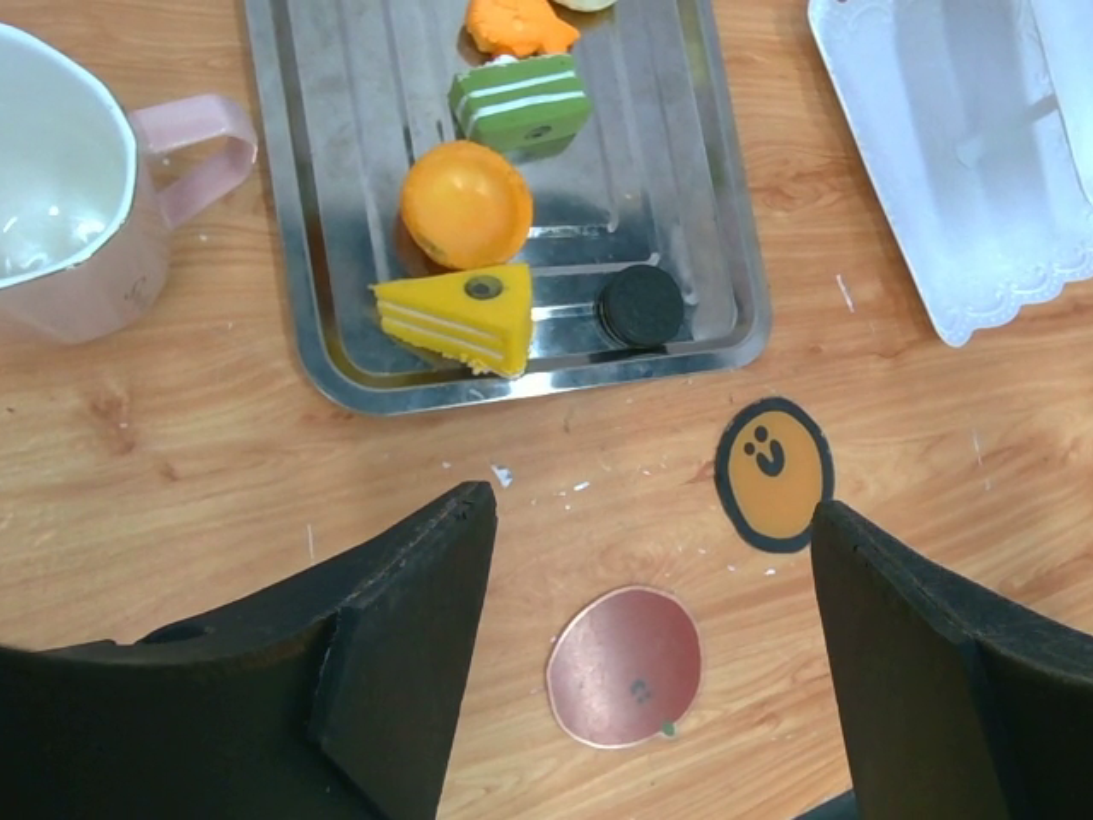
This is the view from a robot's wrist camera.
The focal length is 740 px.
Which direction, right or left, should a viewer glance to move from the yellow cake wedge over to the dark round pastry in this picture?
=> right
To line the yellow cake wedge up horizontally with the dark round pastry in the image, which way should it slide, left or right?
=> right
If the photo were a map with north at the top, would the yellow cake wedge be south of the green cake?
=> yes
